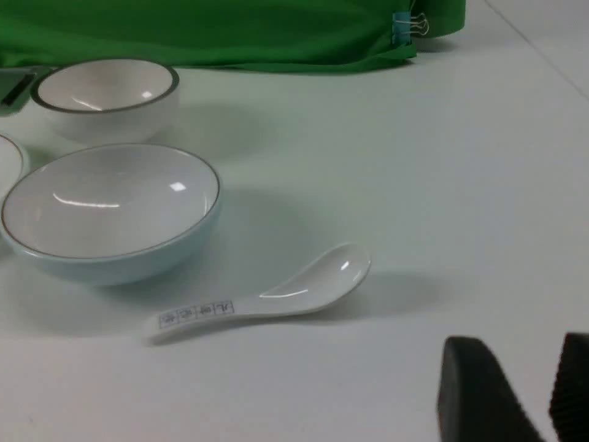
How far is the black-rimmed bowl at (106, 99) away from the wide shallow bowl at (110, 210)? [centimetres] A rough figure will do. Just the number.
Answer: 13
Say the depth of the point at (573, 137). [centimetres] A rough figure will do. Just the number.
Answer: 50
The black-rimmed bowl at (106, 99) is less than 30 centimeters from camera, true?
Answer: Nope.
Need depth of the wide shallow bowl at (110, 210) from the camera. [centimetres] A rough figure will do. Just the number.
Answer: 41
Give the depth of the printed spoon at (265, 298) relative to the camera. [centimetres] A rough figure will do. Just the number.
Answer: 32
